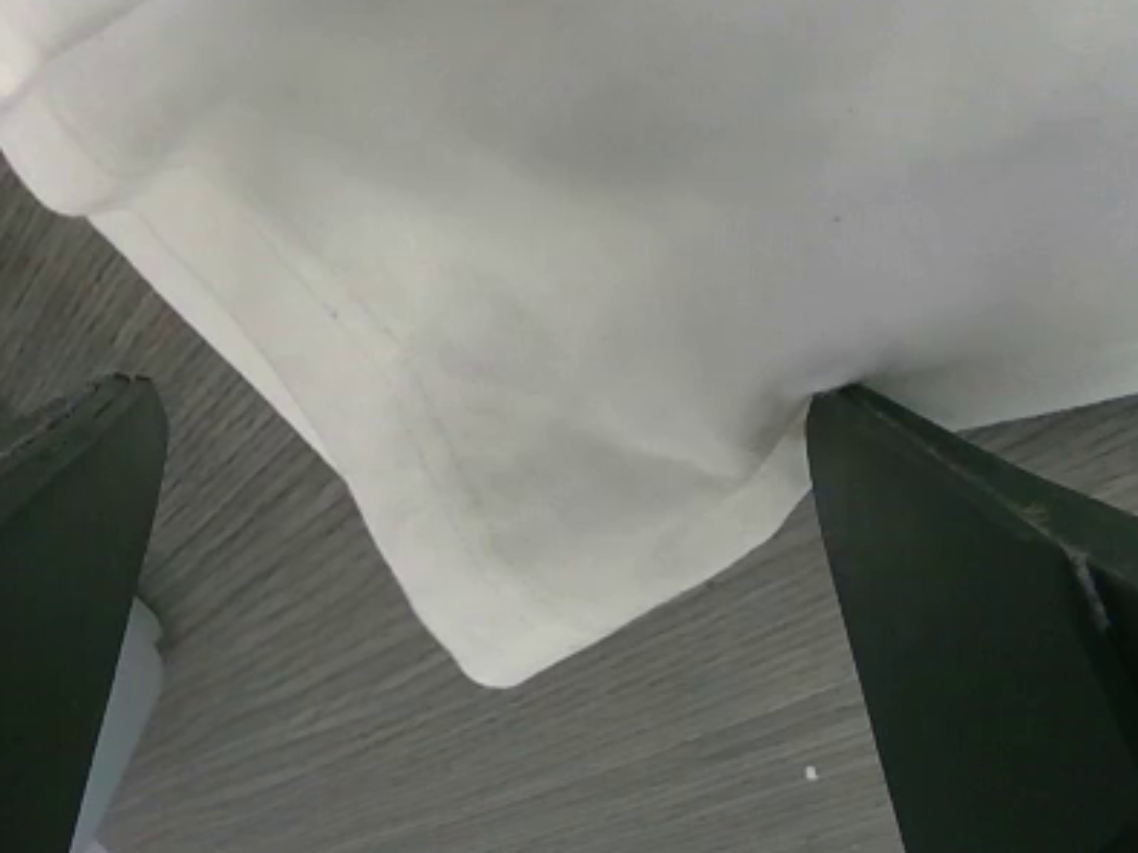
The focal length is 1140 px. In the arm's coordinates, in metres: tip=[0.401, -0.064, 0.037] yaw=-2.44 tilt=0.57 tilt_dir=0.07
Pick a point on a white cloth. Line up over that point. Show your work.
White cloth: pixel (606, 10)
Going straight down, the gripper lands at: (539, 335)
Gap right in the image ~ 0.008 m
Gap up in the image ~ 0.050 m
Image right, in the arm's axes = (cos(yaw), sin(yaw)) = (cos(-2.44), sin(-2.44)) = (-0.764, -0.645)
Image up, in the arm's axes = (-sin(yaw), cos(yaw)) = (0.645, -0.764)
Move = gap right * image right + gap up * image up = 0.008 * (-0.764, -0.645) + 0.050 * (0.645, -0.764) = (0.026, -0.043) m
New position = tip + move = (0.401, -0.064) + (0.026, -0.043) = (0.427, -0.107) m
Distance to move = sqrt(0.026**2 + (-0.043)**2) = 0.050 m
Already lined up (within 0.02 m)? 0.050 >= 0.02, so no
